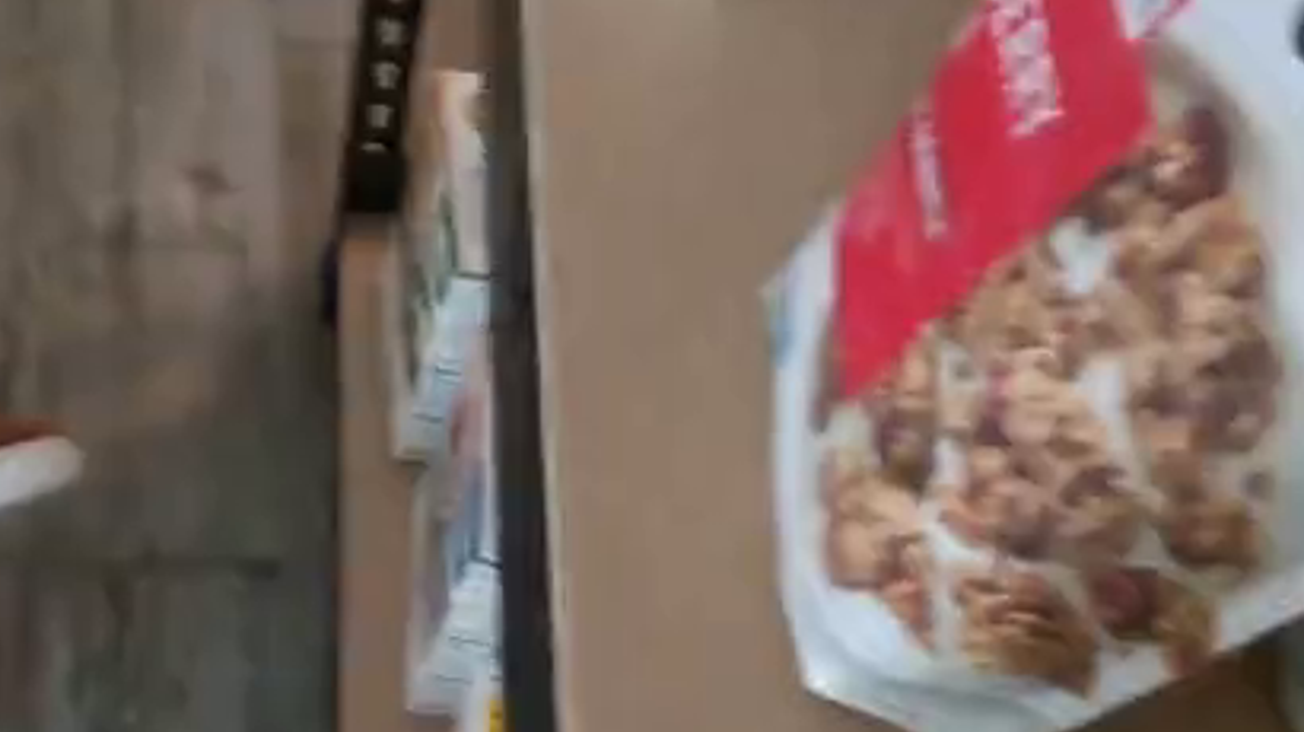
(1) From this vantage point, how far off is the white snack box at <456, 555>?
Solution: Roughly 92.1 cm from the viewpoint.
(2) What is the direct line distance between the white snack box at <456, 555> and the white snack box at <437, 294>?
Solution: Estimated: 14.4 cm.
